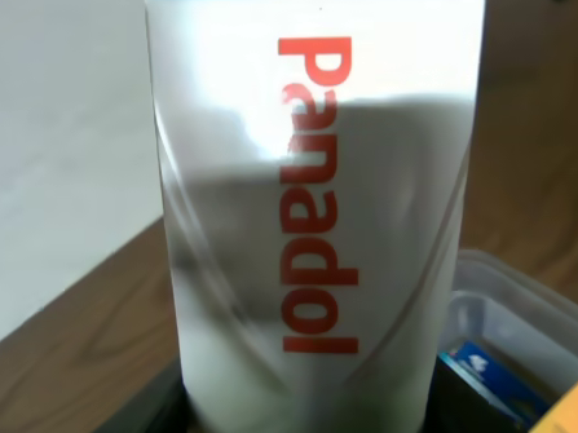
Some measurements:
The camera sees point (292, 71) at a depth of 6.0 cm.
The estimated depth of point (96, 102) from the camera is 38.8 cm.
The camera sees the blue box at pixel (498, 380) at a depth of 25.3 cm.
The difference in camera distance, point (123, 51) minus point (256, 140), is 31.5 cm.
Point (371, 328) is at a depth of 6.5 cm.
